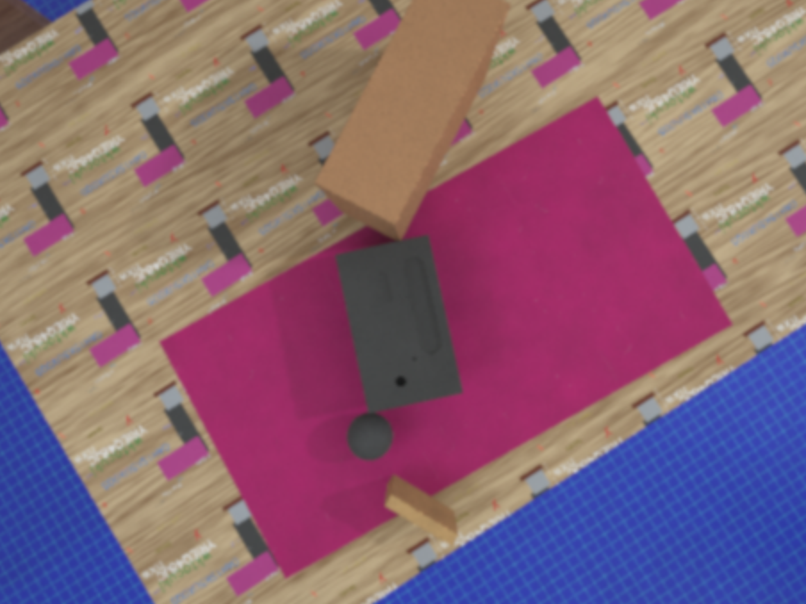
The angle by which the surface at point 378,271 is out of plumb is 86°.
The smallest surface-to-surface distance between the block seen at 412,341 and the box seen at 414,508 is 3.8in.
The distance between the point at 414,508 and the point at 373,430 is 3.9in.
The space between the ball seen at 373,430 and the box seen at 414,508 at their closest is 1.3in.
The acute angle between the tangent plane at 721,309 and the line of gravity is 89°.
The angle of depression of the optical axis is 88°.
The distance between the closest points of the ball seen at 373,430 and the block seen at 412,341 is 0.4in.
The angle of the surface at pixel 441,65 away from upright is 90°.
